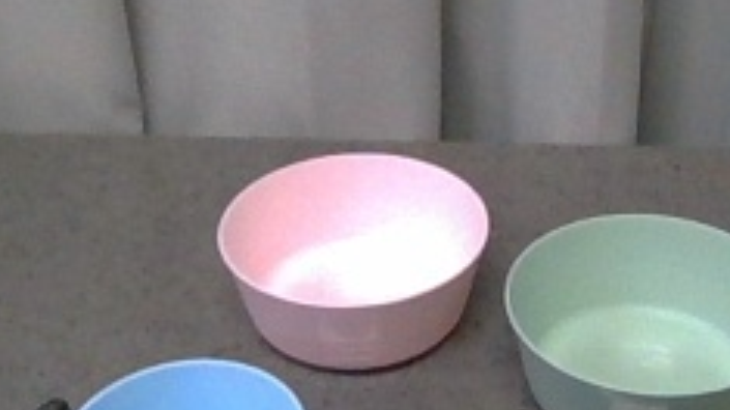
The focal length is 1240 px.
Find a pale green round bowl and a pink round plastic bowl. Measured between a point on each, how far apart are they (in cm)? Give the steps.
Pale green round bowl: at (657, 321), depth ≈ 55.1 cm
Pink round plastic bowl: at (352, 250), depth ≈ 60.3 cm
Difference in the image plane ≈ 14.3 cm
Depth difference = 60.3 − 55.1 = 5.2 cm
Distance = √(difference in the image plane² + depth difference²) = √(14.3² + 5.2²) = 15.2 cm
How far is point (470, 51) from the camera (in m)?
0.712
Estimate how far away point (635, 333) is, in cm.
54.8
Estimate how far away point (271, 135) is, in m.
0.715
